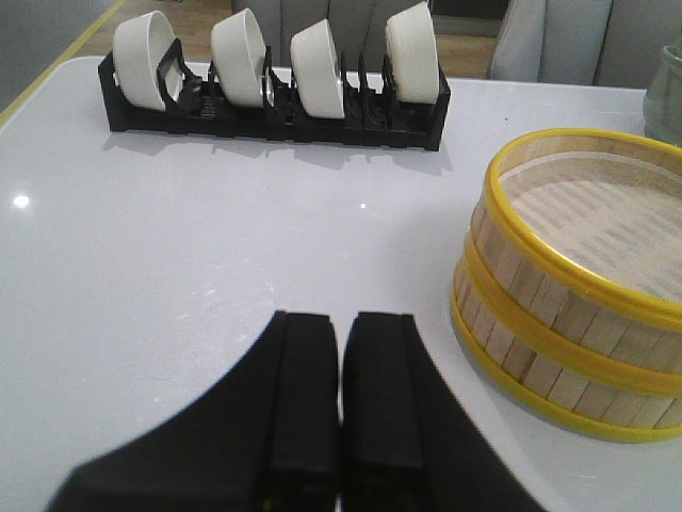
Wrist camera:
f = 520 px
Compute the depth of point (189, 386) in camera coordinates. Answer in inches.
about 14.7 in

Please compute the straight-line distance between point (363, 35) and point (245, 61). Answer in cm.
about 85.1 cm

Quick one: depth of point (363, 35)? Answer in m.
about 1.376 m

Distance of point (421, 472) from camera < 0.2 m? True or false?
true

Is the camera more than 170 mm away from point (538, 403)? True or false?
true

